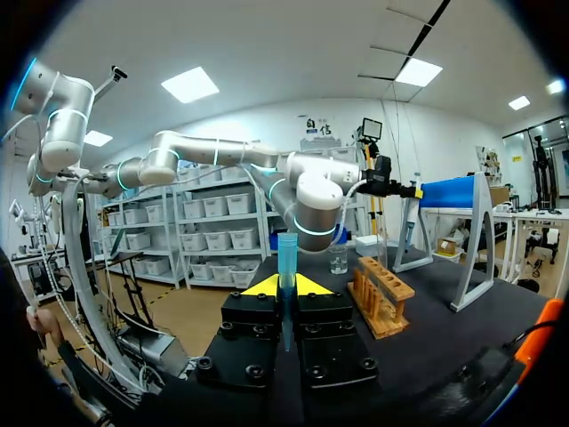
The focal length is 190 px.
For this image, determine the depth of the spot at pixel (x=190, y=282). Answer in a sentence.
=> The range from the camera to the spot at pixel (x=190, y=282) is 2.16 m.
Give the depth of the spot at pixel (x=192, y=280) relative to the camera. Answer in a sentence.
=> The estimated depth of the spot at pixel (x=192, y=280) from the camera is 2.17 m.
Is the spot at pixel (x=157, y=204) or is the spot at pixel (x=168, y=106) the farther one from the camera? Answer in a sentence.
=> Of the spot at pixel (x=157, y=204) and the spot at pixel (x=168, y=106), the camera is farther from the spot at pixel (x=157, y=204).
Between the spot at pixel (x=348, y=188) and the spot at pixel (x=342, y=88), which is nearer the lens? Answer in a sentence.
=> When the spot at pixel (x=342, y=88) and the spot at pixel (x=348, y=188) are compared by distance to the camera, the closer is the spot at pixel (x=348, y=188).
